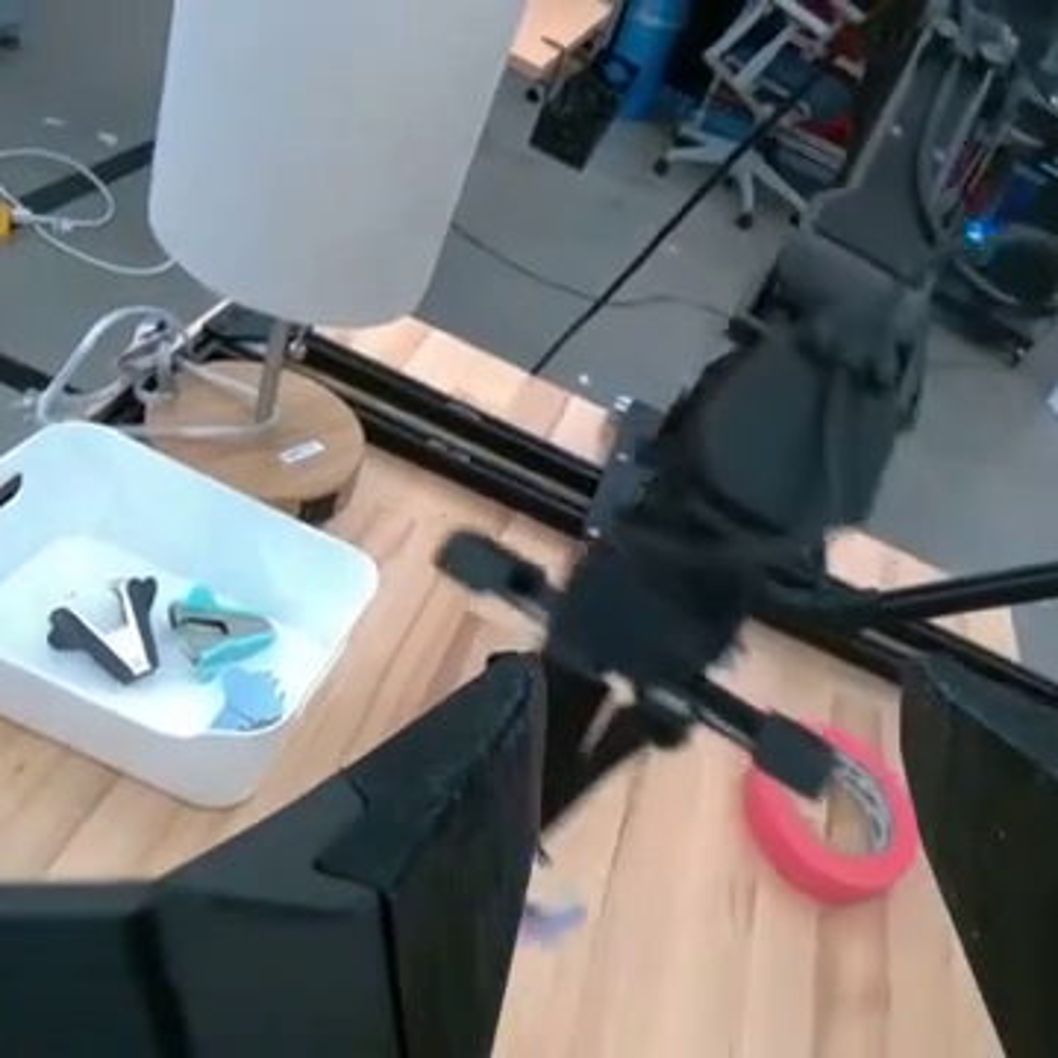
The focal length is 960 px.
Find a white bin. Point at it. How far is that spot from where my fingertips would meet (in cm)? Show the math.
Where the fingertips would meet: pixel (730, 705), depth ≈ 11.0 cm
White bin: pixel (89, 512), depth ≈ 53.2 cm
Ahead = object depth - fingertip depth = 53.2 - 11.0 = 42.2 cm
Right of the fingertips ≈ -32.1 cm
Down from the fingertips ≈ -3.4 cm
Total distance = √(ahead² + right² + down²) = √(42.2² + (-32.1)² + (-3.4)²) = 53.1 cm
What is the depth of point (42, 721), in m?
0.459
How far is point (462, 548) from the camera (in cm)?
39.4
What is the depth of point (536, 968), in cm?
48.8
